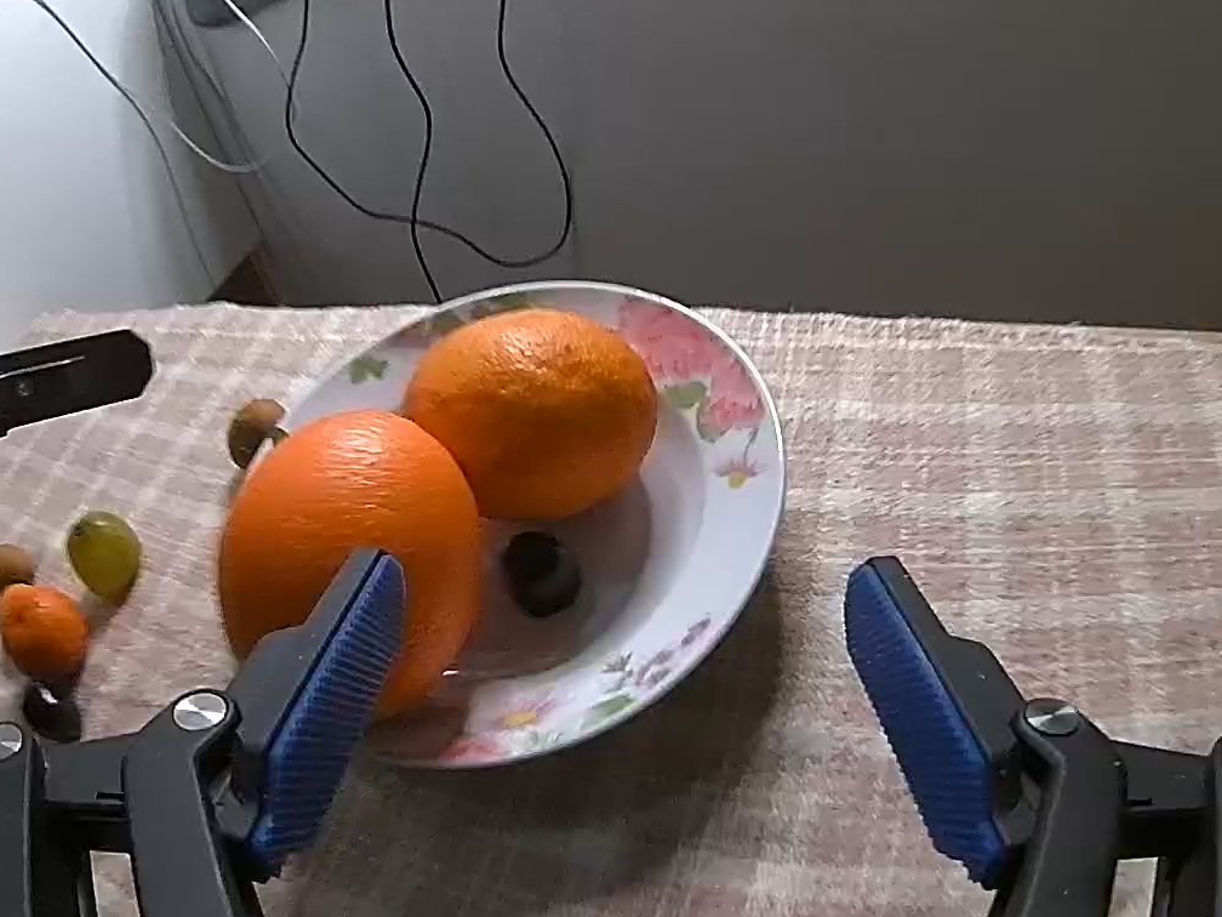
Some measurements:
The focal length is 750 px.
(1) Teleop here, how wide is the dark small fruit @ (542, 575) so I can set the jaws?
Solution: 2.1 centimetres
(2) In this picture, how far from the camera is the dark small fruit @ (542, 575)?
Solution: 19.8 centimetres
